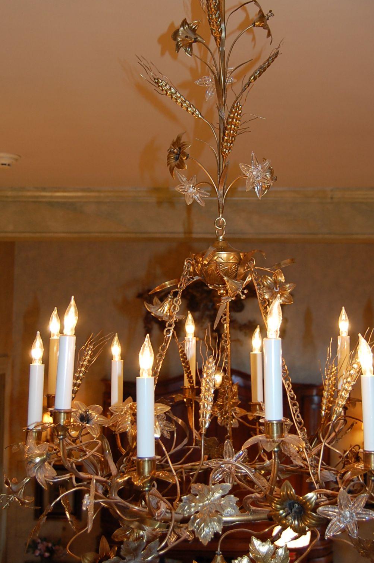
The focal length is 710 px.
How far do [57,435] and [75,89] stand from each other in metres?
1.21

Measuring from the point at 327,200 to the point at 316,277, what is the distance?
235cm

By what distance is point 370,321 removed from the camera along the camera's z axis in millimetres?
5817

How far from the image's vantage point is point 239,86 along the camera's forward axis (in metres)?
2.09

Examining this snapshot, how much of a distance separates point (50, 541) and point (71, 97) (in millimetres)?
4367

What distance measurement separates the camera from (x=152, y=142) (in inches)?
109

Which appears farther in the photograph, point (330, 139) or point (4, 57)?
point (330, 139)

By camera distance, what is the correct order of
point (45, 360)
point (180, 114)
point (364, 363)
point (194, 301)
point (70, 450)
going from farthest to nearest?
point (194, 301)
point (45, 360)
point (180, 114)
point (70, 450)
point (364, 363)

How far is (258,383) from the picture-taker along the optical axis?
189 cm

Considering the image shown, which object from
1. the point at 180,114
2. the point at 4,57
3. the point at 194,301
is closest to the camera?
the point at 4,57

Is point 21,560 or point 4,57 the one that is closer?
point 4,57

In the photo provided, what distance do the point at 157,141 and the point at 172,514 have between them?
1810 millimetres

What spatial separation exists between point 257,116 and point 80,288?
4700mm

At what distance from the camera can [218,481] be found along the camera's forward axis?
4.86 ft

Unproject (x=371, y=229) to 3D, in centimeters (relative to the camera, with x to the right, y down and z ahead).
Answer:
(94, -26, 355)

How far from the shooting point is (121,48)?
1866 millimetres

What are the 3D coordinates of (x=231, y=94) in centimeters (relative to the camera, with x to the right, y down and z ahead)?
(14, -58, 217)

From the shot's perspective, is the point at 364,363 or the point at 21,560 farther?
the point at 21,560

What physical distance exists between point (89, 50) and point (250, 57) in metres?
0.44

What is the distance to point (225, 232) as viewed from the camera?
3436mm

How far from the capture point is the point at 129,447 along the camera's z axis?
157cm

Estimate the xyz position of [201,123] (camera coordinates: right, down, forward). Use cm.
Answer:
(5, -58, 253)

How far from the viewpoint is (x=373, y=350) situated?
19.2 ft
